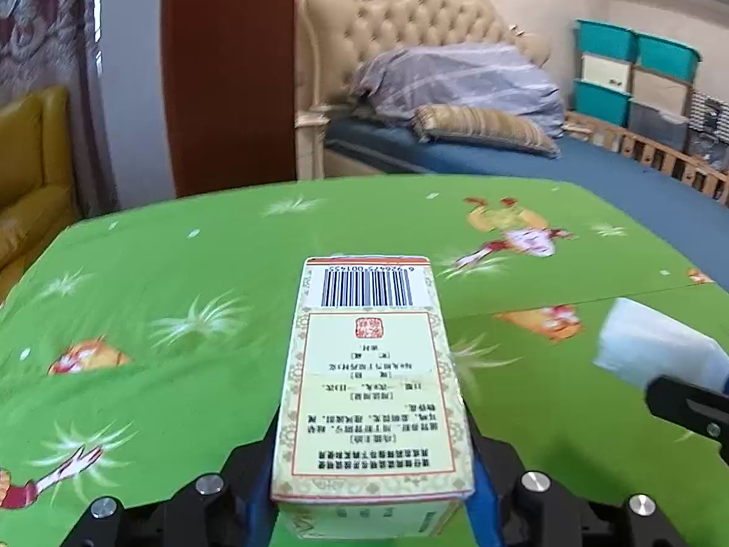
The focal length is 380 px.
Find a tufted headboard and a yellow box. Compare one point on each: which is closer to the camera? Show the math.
Tufted headboard: at (405, 36), depth ≈ 166.2 cm
Yellow box: at (375, 407), depth ≈ 10.0 cm
Depths: 10.0 < 166.2
Closer: yellow box
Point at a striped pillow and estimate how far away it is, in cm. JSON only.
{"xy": [487, 124], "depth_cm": 122.0}
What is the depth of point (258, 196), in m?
0.415
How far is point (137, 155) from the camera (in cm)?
112.9
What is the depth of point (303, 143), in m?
1.536
